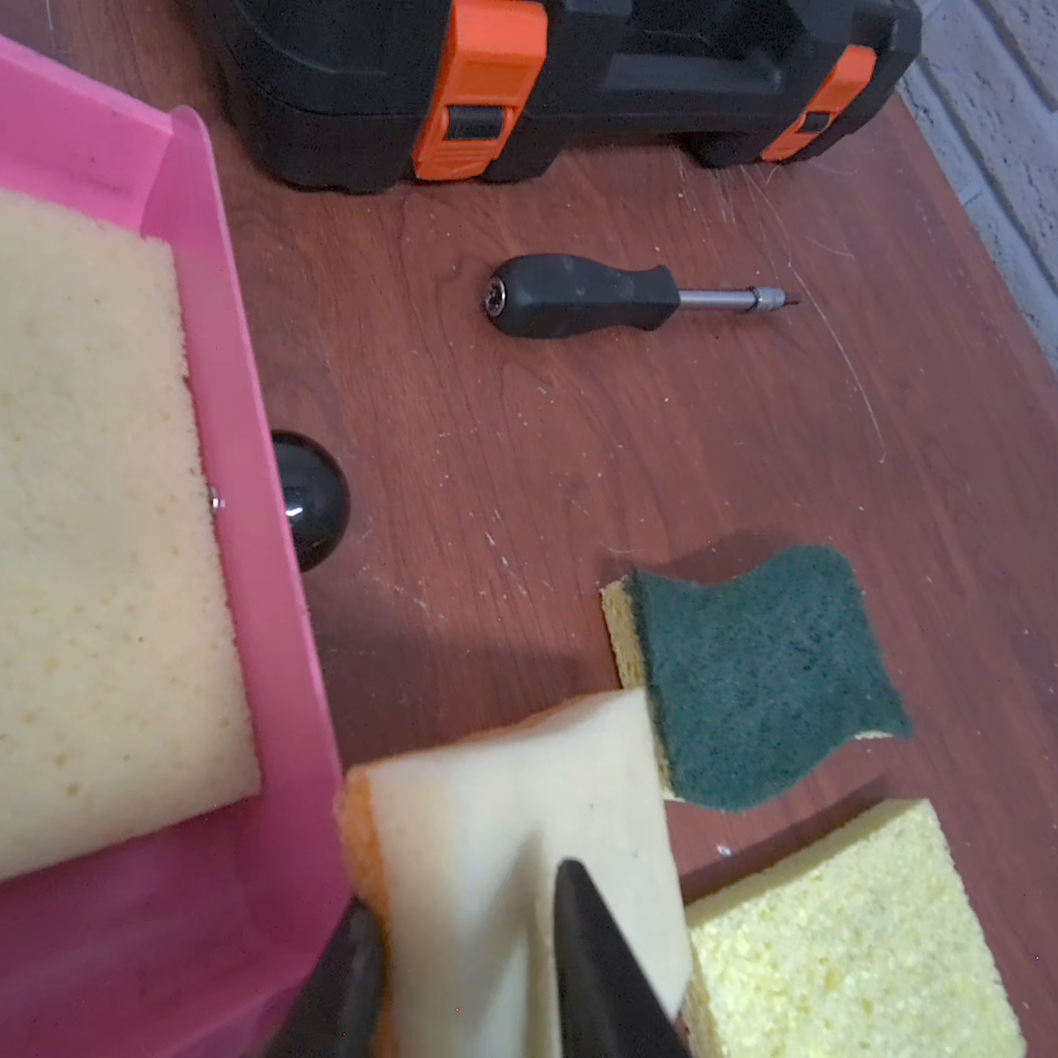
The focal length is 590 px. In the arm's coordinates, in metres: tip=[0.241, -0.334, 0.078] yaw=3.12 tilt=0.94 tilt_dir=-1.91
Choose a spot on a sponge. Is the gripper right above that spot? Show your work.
Sponge: at (752, 655)
Spot straight below the gripper: (478, 882)
Gap right in the picture ≈ 0.119 m
Gap up in the picture ≈ 0.055 m
Picture right, in the arm's axes = (cos(yaw), sin(yaw)) = (cos(3.12), sin(3.12)) = (-1.000, 0.022)
Picture up, in the arm's axes = (-sin(yaw), cos(yaw)) = (-0.022, -1.000)
Move = gap right × picture right + gap up × picture up = 0.119 × (-1.000, 0.022) + 0.055 × (-0.022, -1.000) = (-0.120, -0.052) m
Target = tip + move = (0.241, -0.334) + (-0.120, -0.052) = (0.121, -0.386) m
Length of the move = √((-0.120)² + (-0.052)²) = 0.131 m
Lined up (within 0.02 m)? 0.131 ≥ 0.02, so no
